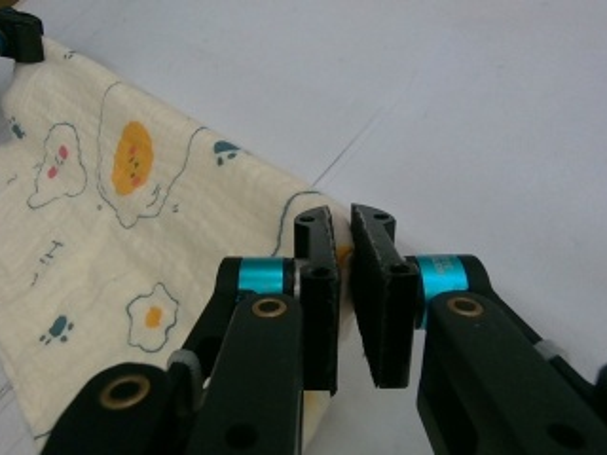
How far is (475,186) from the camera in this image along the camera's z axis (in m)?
0.15

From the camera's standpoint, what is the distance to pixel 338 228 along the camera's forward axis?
109mm

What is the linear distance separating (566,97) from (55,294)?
243 millimetres

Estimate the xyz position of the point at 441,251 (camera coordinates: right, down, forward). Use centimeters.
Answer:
(4.9, 0.8, 14.7)

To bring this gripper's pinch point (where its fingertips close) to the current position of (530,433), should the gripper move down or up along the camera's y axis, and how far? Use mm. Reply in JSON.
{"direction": "down", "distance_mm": 16}

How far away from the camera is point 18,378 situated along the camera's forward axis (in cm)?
17.9

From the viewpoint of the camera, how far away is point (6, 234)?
0.24m

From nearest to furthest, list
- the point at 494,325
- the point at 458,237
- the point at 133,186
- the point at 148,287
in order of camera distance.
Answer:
the point at 494,325, the point at 458,237, the point at 148,287, the point at 133,186

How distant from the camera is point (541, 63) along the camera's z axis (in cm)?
17.3

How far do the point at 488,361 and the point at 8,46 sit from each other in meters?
0.31

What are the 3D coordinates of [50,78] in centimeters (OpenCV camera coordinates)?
(-15.8, -9.3, 25.3)

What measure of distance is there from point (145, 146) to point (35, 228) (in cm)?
9.1

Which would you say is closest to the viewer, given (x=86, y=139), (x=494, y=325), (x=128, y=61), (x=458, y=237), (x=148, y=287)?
(x=494, y=325)

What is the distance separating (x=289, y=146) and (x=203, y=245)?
0.06m

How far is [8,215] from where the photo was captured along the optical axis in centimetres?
24.8

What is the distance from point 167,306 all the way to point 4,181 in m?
0.18

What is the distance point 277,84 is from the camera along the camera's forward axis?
0.22 metres

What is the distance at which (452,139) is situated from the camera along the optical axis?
0.17 metres

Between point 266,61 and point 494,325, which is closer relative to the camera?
point 494,325

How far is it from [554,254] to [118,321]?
0.17 metres

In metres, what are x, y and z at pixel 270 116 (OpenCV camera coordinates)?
(-0.017, -0.057, 0.212)

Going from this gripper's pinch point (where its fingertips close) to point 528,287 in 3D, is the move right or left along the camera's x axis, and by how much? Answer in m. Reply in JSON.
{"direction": "right", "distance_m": 0.064}

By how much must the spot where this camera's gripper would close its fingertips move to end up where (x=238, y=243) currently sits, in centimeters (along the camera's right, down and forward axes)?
(-3.2, 0.0, 4.2)

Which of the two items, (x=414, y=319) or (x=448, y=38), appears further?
(x=448, y=38)

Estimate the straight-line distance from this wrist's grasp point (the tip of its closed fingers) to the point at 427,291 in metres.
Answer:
0.04

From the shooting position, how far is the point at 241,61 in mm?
245

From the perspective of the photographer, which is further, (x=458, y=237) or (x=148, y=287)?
(x=148, y=287)
